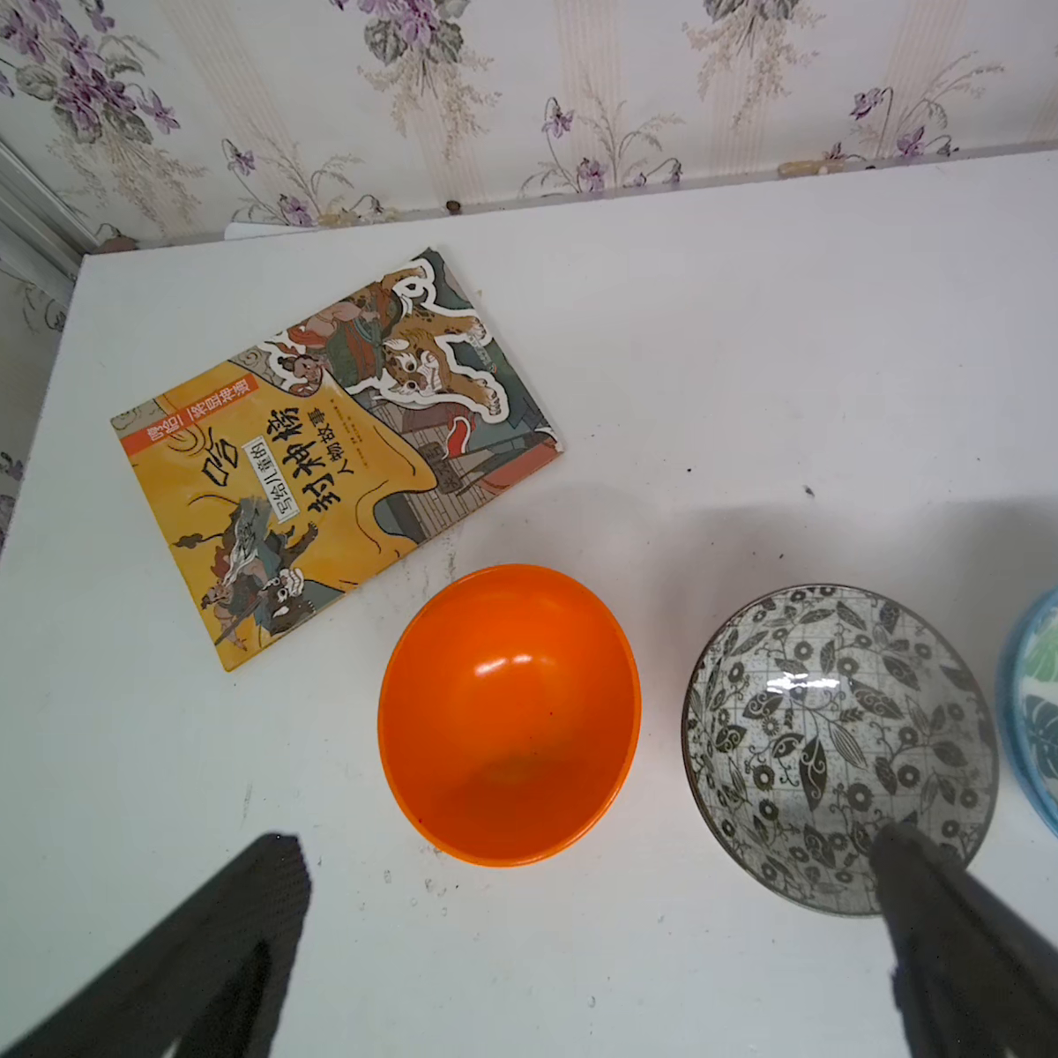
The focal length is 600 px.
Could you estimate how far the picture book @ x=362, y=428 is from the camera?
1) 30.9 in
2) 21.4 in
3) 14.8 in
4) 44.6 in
3
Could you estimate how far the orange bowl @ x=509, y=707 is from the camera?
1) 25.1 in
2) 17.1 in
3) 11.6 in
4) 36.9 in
3
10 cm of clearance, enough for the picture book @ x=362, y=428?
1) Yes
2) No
2
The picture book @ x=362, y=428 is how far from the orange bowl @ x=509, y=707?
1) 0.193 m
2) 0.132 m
1
